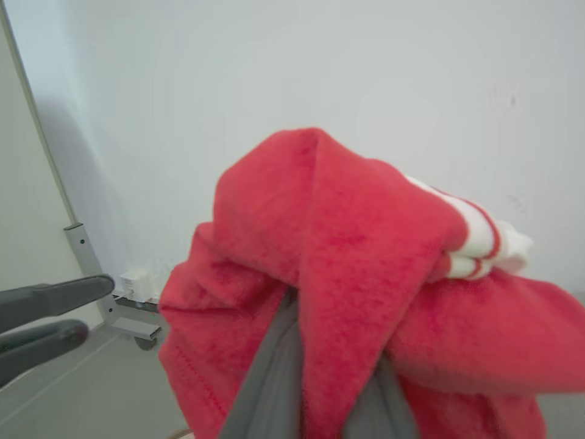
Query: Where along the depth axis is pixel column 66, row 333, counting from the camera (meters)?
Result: 0.165 meters.
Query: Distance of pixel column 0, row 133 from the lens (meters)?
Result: 0.704 meters.
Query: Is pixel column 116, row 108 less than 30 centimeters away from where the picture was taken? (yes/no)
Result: No.
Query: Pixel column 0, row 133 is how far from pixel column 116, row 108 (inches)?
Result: 9.6 inches.
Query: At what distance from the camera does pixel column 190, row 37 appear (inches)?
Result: 25.9 inches.
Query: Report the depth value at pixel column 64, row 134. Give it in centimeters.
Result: 94.9 centimeters.
